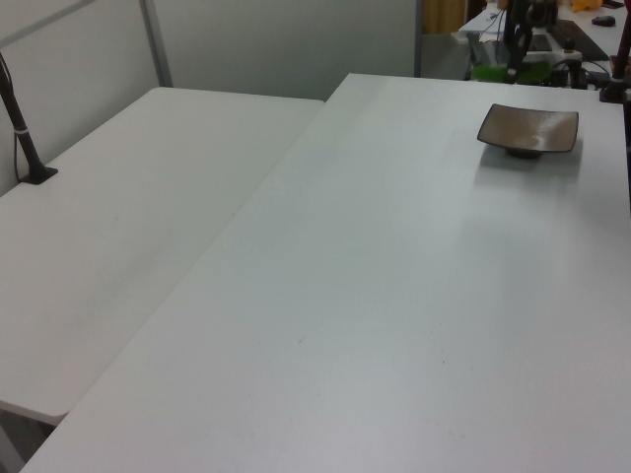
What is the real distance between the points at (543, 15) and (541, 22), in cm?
1.4
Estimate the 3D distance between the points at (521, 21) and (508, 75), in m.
0.115
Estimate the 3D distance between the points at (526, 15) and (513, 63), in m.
0.097
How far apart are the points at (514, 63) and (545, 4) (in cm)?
12.4
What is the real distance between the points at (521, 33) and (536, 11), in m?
0.049
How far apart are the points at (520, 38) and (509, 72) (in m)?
0.078
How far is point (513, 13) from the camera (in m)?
1.218
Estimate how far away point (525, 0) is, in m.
1.210
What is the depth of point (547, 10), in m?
1.190
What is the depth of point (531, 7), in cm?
120.5
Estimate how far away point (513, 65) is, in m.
1.246
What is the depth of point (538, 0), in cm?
117.8
